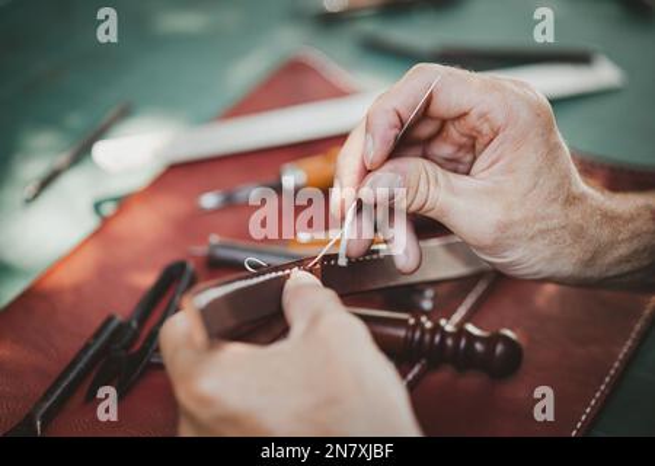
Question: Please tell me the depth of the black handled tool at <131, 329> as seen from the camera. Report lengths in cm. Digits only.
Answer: 51.1

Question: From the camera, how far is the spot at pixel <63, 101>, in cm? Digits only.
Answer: 75.4

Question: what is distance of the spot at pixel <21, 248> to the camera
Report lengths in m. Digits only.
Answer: 0.600

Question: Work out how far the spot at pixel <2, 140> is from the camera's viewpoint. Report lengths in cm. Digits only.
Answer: 70.6

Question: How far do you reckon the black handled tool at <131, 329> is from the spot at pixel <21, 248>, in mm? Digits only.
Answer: 132

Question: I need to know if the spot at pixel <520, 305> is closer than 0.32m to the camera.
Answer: nope

